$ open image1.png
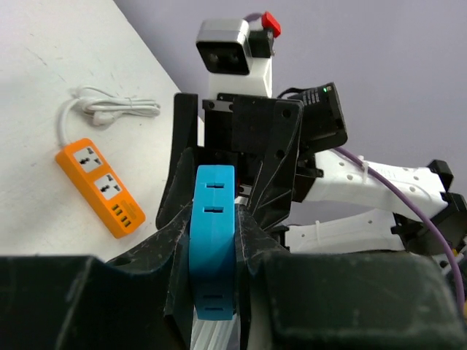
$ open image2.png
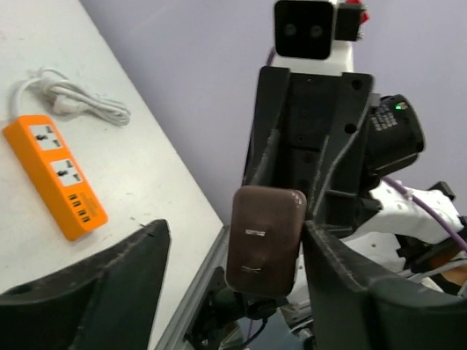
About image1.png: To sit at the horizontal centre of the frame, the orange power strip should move right.
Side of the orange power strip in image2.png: left.
